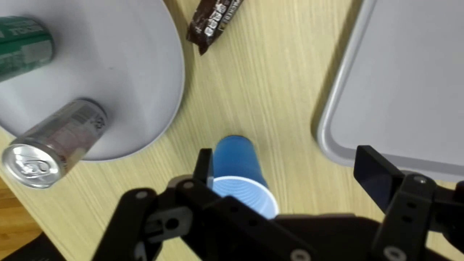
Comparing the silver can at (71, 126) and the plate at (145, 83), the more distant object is the plate.
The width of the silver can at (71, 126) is 2.2 in.
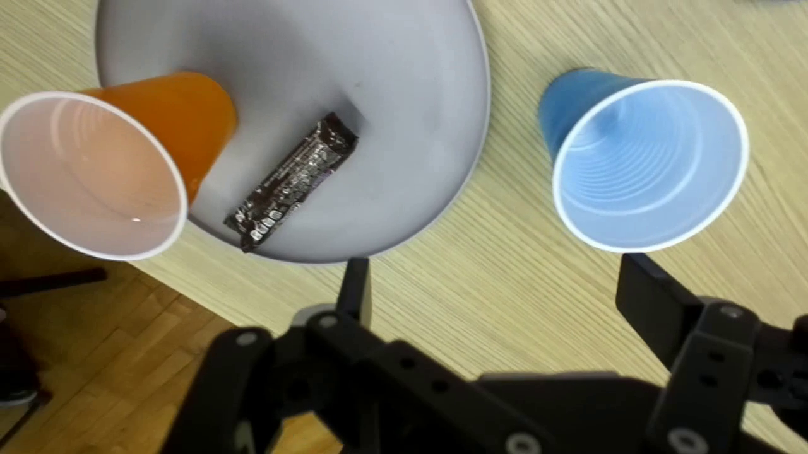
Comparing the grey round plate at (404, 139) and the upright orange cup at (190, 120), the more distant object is the grey round plate.
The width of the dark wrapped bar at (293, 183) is 1.2 in.
